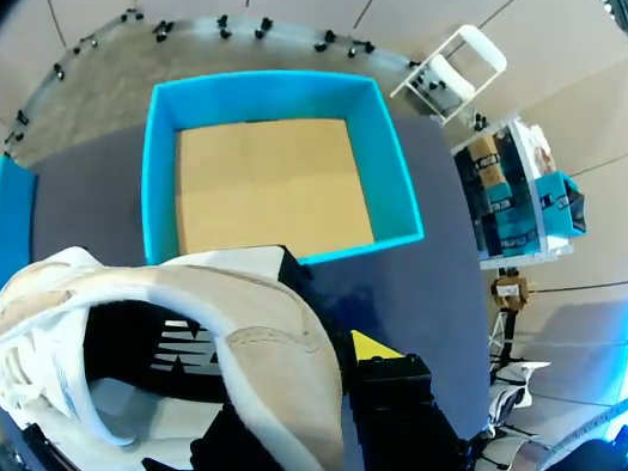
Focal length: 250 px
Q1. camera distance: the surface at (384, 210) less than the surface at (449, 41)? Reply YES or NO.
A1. YES.

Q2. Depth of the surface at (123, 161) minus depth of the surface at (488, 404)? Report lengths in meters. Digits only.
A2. -0.126

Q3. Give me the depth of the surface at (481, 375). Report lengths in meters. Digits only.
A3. 0.507

